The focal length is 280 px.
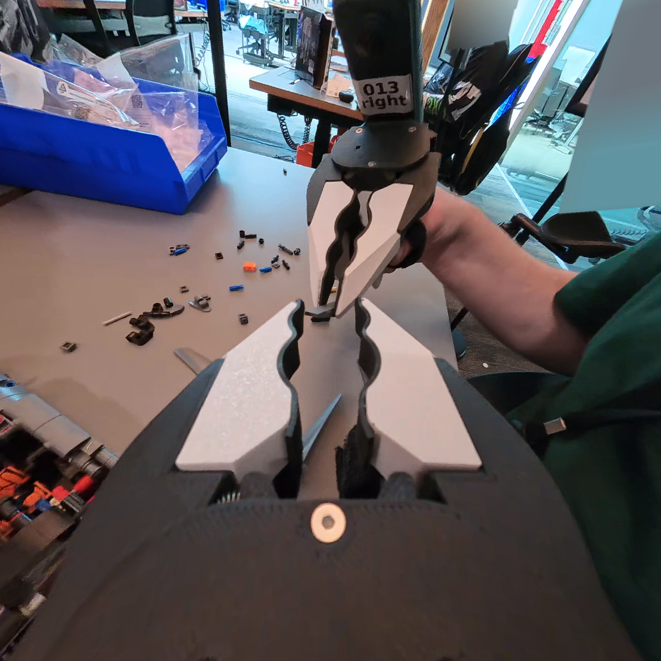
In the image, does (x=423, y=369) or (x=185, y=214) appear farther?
(x=185, y=214)

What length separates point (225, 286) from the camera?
12.82 inches

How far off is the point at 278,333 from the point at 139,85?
57.3 cm

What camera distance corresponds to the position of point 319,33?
131.3 cm

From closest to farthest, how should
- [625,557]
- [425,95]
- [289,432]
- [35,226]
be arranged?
[289,432], [625,557], [35,226], [425,95]

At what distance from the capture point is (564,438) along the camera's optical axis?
0.709 ft

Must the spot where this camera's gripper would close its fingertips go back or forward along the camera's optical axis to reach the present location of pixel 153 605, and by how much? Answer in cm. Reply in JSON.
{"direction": "back", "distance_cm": 11.1}

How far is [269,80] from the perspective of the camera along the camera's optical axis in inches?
54.02

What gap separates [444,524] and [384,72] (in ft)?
0.76

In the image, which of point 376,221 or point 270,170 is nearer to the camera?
point 376,221

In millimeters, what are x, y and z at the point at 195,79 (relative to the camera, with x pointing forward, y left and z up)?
(416, 203, 377)

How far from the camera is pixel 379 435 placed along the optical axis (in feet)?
0.23

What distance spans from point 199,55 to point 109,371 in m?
4.12

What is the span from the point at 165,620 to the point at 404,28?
0.781 feet

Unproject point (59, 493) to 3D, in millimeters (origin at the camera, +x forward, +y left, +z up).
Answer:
(152, 148, -89)

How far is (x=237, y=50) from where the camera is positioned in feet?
14.57

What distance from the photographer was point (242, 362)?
91 mm

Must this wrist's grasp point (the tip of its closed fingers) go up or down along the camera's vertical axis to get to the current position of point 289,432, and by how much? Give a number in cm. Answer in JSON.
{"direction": "down", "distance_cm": 4.1}

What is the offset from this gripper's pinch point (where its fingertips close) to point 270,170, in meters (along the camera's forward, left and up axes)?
(0.398, 0.120, 0.301)

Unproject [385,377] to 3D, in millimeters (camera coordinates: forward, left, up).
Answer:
(85, -17, -15)

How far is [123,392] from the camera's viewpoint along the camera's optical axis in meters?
0.23

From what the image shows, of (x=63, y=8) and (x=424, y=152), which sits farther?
(x=63, y=8)

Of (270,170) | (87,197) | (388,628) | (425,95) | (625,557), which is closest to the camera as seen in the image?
(388,628)

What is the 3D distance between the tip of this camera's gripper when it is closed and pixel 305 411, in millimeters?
131

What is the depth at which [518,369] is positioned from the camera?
4.432 feet

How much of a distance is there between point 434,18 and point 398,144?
393.6 centimetres

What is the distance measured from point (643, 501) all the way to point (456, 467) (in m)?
0.19
